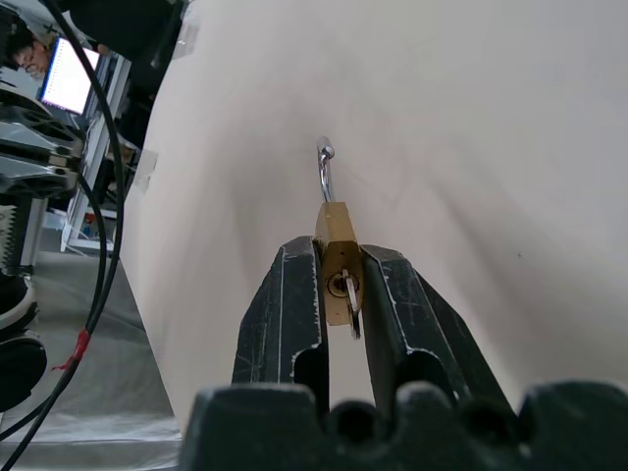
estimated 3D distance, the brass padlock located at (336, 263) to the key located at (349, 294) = 0.8 centimeters
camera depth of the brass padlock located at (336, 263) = 9.5 centimeters
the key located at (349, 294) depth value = 9.6 centimeters
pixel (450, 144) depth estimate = 14.9 centimeters
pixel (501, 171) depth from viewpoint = 13.0 centimeters
